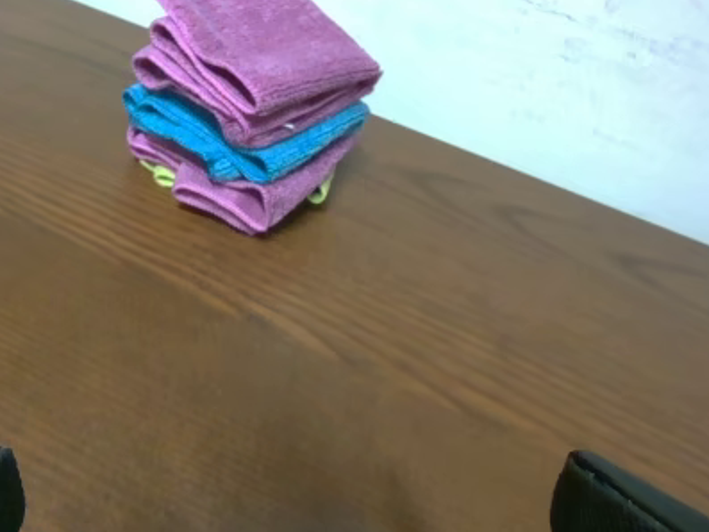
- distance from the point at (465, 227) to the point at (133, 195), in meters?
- Looks like 0.265 meters.
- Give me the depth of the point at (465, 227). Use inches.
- Roughly 19.4 inches from the viewpoint.
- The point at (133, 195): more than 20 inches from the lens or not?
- no
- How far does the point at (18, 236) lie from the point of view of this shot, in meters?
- 0.321 meters, roughly.
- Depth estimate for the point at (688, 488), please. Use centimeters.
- About 34.4 centimeters.
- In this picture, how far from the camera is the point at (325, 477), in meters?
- 0.270 meters.
